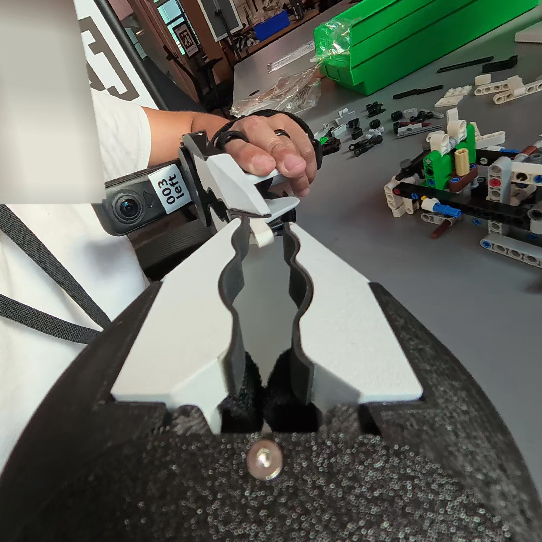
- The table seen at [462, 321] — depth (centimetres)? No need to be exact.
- 16 centimetres
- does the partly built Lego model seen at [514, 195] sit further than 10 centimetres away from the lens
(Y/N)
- Y
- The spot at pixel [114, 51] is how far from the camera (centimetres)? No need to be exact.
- 58 centimetres
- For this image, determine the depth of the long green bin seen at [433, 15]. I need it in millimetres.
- 397 millimetres
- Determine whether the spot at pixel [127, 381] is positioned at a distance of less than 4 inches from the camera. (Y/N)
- Y
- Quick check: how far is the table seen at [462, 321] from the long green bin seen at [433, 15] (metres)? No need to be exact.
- 0.47 metres
